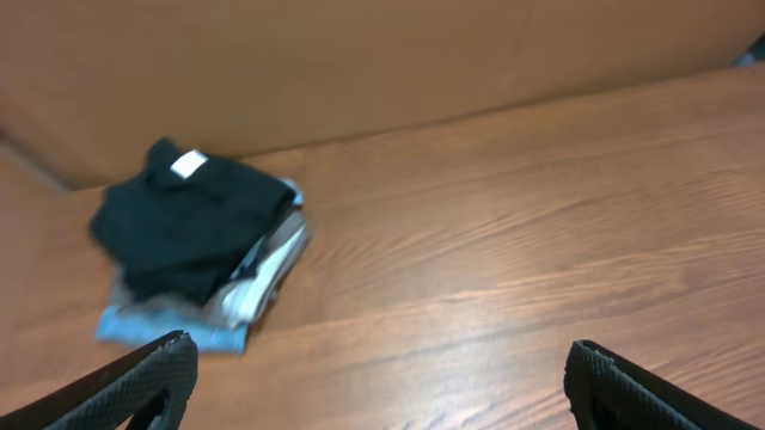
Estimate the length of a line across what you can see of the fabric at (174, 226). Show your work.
Real size ≈ 21.6 cm
Edge pixels: (126, 282), (232, 161)
Size in pixels = sqrt((232 - 126)^2 + (282 - 161)^2) = 161 px
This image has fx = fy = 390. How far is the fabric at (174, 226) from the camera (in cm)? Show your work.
Distance from the camera = focal length * real size / size in pixels = 390 * 21.6 / 161 = 52.3 cm
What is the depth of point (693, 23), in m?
0.749
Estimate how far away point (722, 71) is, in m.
0.873
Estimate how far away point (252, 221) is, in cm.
51.8
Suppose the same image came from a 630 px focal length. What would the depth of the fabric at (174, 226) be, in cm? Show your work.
Distance from the camera = focal length * real size / size in pixels = 630 * 21.6 / 161 = 84.5 cm
